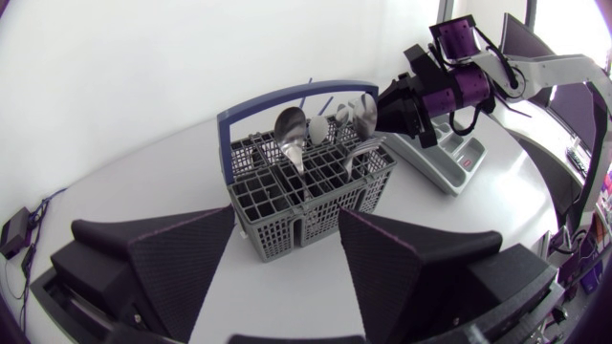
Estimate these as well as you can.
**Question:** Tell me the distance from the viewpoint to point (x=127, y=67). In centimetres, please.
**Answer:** About 36.7 cm.

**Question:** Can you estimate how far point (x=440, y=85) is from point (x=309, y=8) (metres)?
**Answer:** About 0.528 m.

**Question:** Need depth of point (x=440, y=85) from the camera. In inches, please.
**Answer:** About 8.6 in.

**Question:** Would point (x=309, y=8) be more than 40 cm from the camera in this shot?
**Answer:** Yes.

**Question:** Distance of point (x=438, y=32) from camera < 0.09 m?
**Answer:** No.

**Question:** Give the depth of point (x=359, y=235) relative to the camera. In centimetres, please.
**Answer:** About 7.9 cm.

